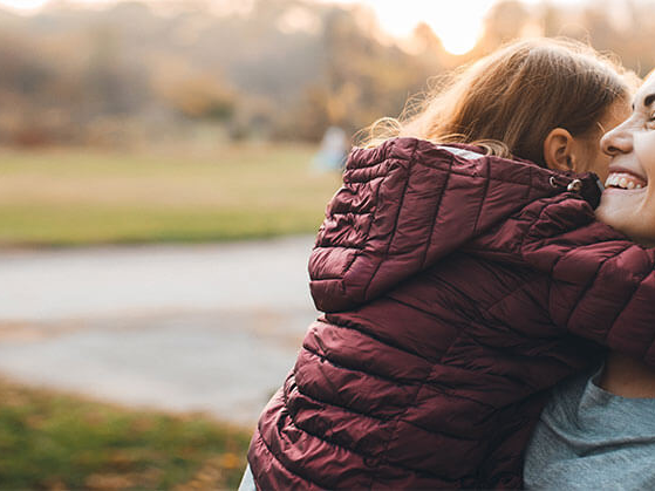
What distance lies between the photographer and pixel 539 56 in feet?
5.54

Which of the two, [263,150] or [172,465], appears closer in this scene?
[172,465]

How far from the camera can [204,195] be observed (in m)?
17.1

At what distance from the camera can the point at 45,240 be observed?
1198 centimetres

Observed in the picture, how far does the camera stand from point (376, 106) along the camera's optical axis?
59.4ft

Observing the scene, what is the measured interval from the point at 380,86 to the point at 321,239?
667 inches

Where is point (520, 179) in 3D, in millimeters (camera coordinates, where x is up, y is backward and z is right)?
(107, -1398, 314)

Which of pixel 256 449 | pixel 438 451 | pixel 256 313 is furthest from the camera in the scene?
pixel 256 313

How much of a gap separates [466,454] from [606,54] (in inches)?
45.9

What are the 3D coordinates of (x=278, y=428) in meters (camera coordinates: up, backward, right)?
(-0.32, -1.55, -0.09)

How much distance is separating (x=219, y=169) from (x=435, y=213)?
18.4 metres

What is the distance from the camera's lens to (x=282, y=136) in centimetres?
2089

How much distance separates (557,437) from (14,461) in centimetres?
365

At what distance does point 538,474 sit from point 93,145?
17.5 metres

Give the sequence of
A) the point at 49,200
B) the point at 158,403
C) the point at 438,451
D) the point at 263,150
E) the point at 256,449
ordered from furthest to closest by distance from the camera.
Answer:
the point at 263,150 > the point at 49,200 > the point at 158,403 > the point at 256,449 > the point at 438,451

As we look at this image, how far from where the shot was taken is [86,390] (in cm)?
578

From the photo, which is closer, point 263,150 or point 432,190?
point 432,190

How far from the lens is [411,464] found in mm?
1330

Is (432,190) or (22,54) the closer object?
(432,190)

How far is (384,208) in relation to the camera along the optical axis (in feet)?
4.71

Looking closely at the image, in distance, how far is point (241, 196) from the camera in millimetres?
17361

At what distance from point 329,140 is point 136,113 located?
14.6 ft

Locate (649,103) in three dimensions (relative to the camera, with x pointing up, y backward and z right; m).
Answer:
(0.24, -1.41, 0.53)
